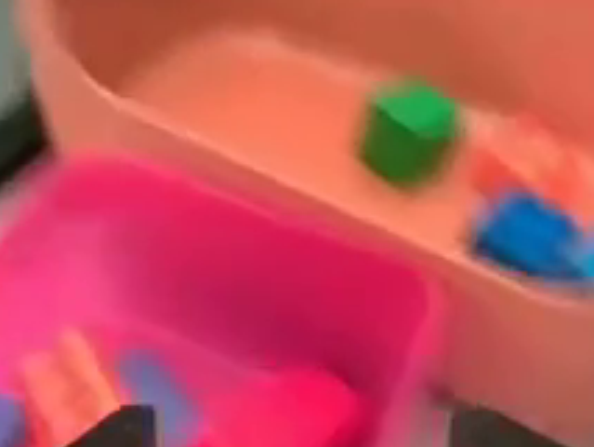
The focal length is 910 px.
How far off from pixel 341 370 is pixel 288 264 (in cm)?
4.4

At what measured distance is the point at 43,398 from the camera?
0.835 feet

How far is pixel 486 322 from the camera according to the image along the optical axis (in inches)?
10.43

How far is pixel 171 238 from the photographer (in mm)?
286

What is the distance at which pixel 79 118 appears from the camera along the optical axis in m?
0.295

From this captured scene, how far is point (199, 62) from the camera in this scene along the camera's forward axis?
16.54 inches

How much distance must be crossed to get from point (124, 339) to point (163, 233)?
43 millimetres

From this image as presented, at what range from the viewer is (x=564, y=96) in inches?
15.69

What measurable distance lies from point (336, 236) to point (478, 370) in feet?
0.210

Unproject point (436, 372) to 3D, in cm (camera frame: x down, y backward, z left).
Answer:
(4.9, -29.7, -4.4)

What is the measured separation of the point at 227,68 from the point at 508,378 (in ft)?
0.680

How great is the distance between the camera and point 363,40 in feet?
1.389

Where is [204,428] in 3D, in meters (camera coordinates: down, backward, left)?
(0.061, -0.264, 0.028)

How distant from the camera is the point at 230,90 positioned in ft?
1.345

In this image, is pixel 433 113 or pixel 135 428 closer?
pixel 135 428

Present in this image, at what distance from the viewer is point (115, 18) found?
1.215 feet

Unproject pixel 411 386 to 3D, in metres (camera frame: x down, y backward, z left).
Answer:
(0.044, -0.243, -0.030)

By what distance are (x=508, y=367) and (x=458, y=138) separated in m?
0.134

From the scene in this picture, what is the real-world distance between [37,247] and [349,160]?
0.533ft
